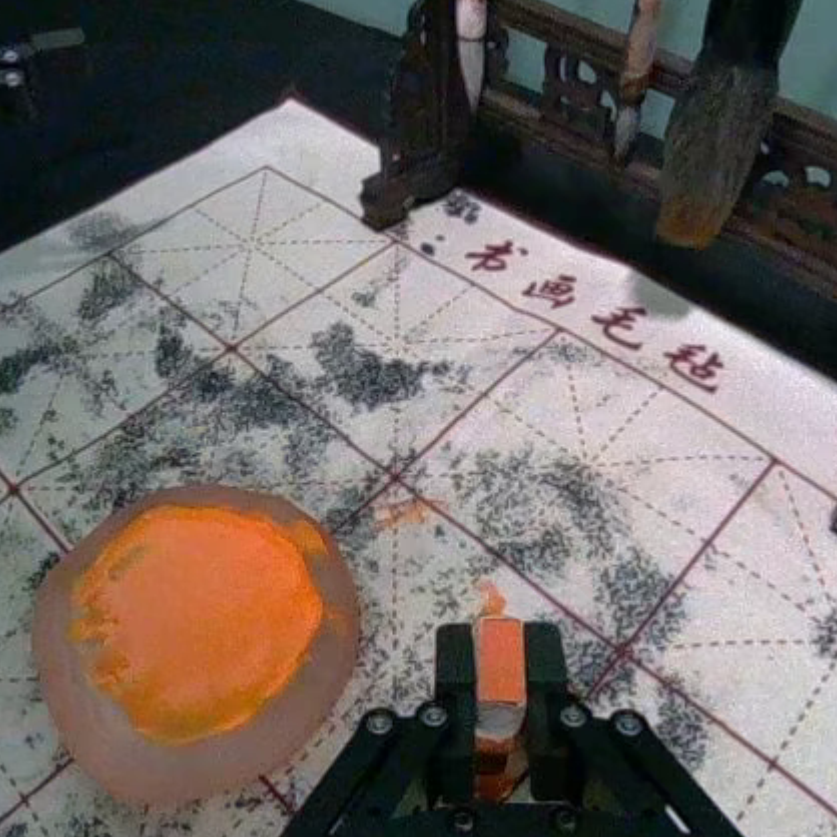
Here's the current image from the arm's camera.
For a two-finger grasp, how wide is the orange dish @ (195, 629)? I need it in cm. A rough figure will do. Answer: about 9 centimetres
Report the depth value at the orange dish @ (195, 629). I need it in cm. A rough figure will do. Answer: about 24 centimetres
